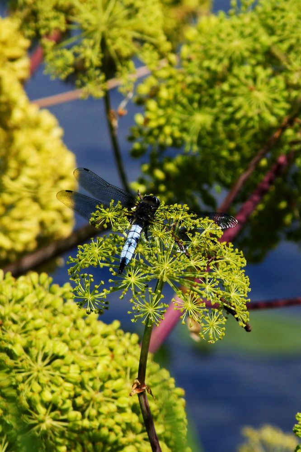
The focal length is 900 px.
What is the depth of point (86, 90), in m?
0.479
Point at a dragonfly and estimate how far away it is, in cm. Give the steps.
Position in the image: (131, 210)
Edge pixels: (59, 192), (234, 226)
Apparent size = √((234 − 59)² + (226 − 192)²) = 178 px
Real size ≈ 6.5 cm
Depth = focal length × real size ÷ apparent size = 900 × 6.5 ÷ 178 = 32.9 cm
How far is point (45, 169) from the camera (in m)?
0.543
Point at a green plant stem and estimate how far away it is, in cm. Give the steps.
Position in the image: (115, 142)
Edge pixels: (105, 91), (126, 191)
Apparent size = √((126 − 105)² + (191 − 91)²) = 102 px
Real size ≈ 5.6 cm
Depth = focal length × real size ÷ apparent size = 900 × 5.6 ÷ 102 = 49.4 cm
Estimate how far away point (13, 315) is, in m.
0.307
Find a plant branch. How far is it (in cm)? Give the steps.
Position in the image: (225, 237)
Edge pixels: (149, 350), (292, 150)
Apparent size = √((292 − 149)² + (350 − 150)²) = 246 px
Real size ≈ 11.4 cm
Depth = focal length × real size ÷ apparent size = 900 × 11.4 ÷ 246 = 41.7 cm
